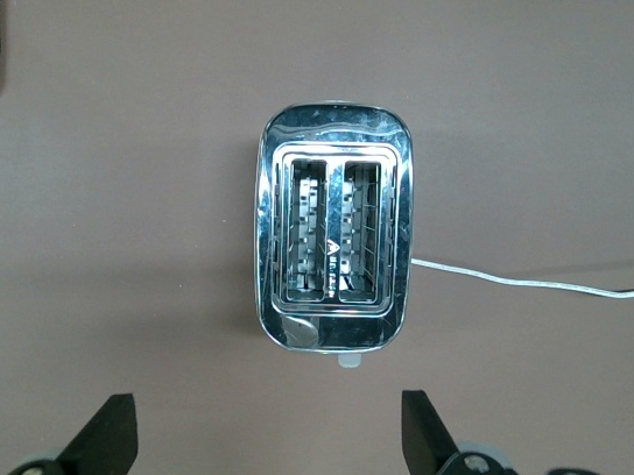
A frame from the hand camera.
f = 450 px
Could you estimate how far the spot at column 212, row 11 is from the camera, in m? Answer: Maybe 0.592 m.
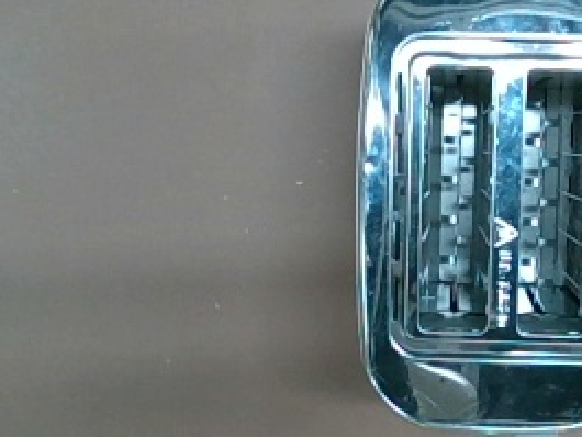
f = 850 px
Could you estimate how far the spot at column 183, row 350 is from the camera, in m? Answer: Maybe 0.655 m.
